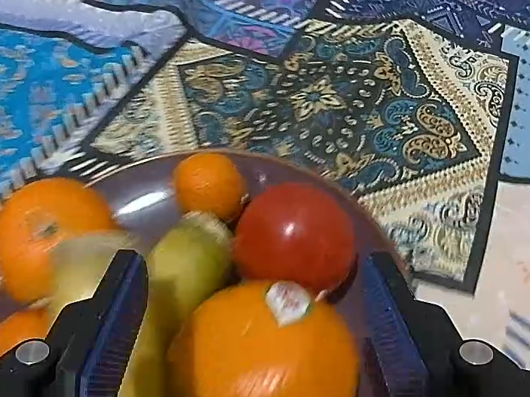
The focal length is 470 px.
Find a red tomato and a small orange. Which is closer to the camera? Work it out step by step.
Red tomato: pixel (295, 230), depth ~ 17.3 cm
Small orange: pixel (207, 182), depth ~ 20.7 cm
Comparison: 17.3 < 20.7
Closer: red tomato
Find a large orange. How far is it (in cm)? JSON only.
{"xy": [261, 389], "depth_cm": 12.5}
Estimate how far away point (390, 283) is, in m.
0.098
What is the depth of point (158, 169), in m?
0.243
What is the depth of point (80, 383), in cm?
7.1
